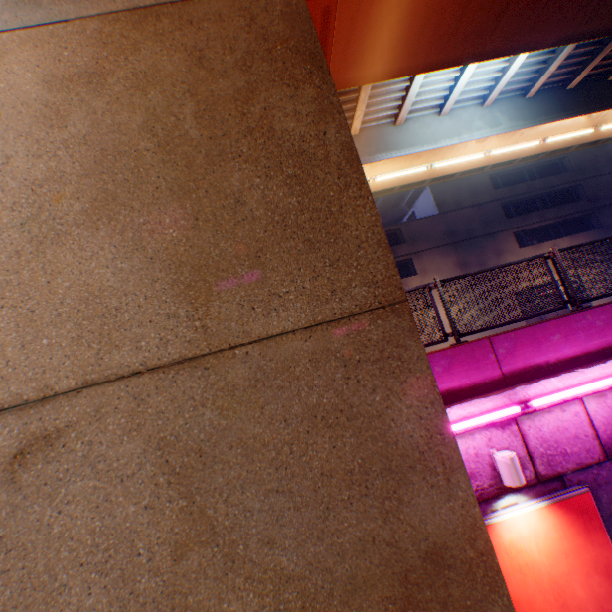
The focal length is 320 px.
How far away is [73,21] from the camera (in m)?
1.31

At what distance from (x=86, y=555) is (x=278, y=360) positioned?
78 centimetres

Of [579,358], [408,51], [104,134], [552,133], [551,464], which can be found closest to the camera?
[104,134]

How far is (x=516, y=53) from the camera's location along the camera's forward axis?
8461mm

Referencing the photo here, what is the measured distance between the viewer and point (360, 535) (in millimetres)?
953

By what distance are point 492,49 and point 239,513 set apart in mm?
11222

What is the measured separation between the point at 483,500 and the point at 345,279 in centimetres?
554

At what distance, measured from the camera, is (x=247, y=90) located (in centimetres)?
127

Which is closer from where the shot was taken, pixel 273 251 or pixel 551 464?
pixel 273 251

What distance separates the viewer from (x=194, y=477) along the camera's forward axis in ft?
3.17

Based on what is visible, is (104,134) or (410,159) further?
(410,159)

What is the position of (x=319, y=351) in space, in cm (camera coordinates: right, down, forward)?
(4, 15, 107)

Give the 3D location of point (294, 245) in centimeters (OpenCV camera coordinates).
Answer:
(-4, -22, 114)

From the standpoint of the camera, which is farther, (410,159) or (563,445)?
(410,159)

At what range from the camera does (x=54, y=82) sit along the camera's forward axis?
4.07 ft

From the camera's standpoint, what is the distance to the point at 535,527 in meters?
4.74

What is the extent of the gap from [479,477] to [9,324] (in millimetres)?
5961

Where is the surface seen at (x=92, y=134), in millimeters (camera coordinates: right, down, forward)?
(-811, -651, 1201)

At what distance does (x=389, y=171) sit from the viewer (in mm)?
12367

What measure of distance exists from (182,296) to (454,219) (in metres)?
32.1

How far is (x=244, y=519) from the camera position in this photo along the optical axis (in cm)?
95

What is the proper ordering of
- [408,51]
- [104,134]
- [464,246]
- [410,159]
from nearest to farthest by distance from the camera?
[104,134], [408,51], [410,159], [464,246]

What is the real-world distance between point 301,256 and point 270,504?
2.63 ft
